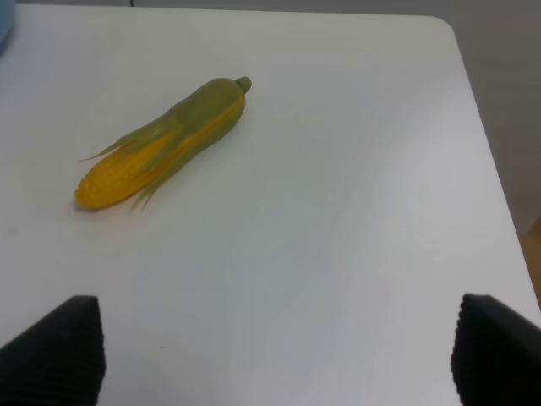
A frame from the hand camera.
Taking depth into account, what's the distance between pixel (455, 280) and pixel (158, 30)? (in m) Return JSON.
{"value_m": 0.427}
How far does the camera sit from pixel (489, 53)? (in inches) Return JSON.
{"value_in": 28.7}
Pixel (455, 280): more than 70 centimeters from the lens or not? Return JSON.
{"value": false}
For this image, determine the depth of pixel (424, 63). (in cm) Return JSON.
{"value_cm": 58.9}
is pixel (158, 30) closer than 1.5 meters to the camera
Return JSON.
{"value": true}
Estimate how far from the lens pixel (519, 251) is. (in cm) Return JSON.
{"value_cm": 44.1}
